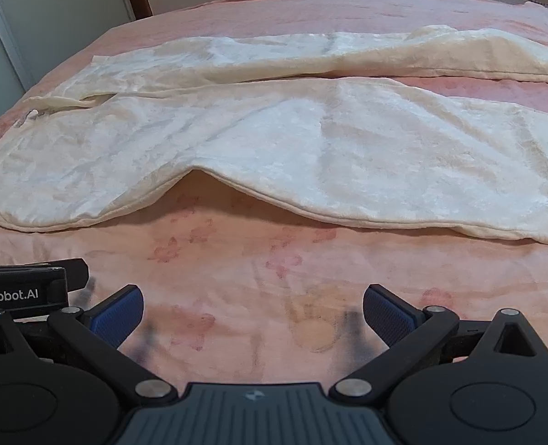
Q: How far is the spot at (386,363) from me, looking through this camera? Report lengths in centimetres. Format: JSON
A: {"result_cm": 6.7}
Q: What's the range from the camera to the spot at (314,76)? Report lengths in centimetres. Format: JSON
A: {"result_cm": 36.8}
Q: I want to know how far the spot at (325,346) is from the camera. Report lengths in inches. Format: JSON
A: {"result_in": 6.8}
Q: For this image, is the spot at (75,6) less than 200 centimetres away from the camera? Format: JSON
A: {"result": true}
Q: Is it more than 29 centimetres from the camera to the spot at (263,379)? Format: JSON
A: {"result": false}
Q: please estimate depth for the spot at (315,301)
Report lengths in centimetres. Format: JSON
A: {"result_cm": 19.2}
